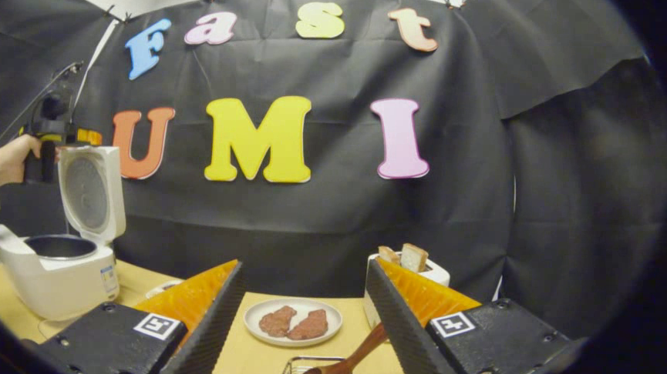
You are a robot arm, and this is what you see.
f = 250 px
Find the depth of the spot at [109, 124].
Roughly 65.9 centimetres from the viewpoint.

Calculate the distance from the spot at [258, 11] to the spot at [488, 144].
About 113.8 centimetres apart.

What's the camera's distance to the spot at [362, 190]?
It's 77.3 centimetres away.

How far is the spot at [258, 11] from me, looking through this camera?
I'd say 76.7 centimetres.

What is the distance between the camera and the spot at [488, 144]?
That's 79.9 centimetres.

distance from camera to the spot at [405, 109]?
Depth: 80.0 centimetres.

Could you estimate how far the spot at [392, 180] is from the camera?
Close to 78.2 centimetres.

